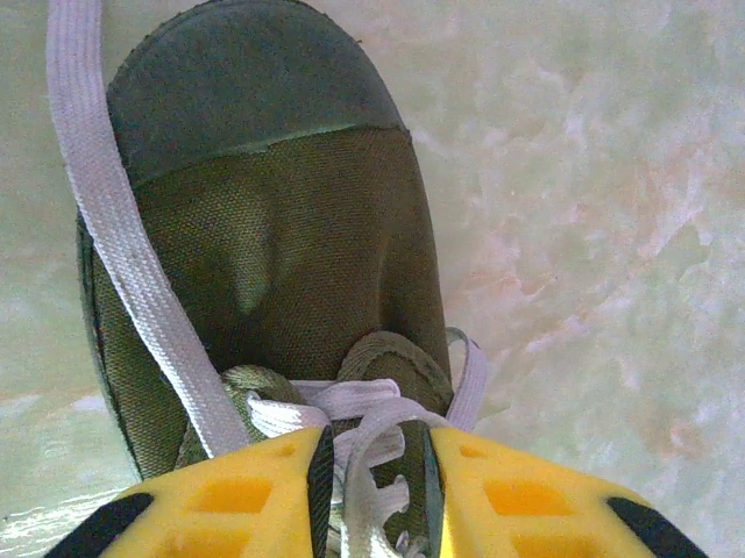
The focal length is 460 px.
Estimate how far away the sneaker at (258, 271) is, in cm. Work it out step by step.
Physical span ≈ 9.5 cm
Endpoints: (84, 300), (433, 244)
Apparent span = √((433 - 84)² + (300 - 244)²) = 353 px
Depth = focal length × physical span / apparent span = 460 × 9.5 / 353 = 12.4 cm
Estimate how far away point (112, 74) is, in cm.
13.2
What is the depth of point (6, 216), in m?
0.13
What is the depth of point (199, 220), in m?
0.11
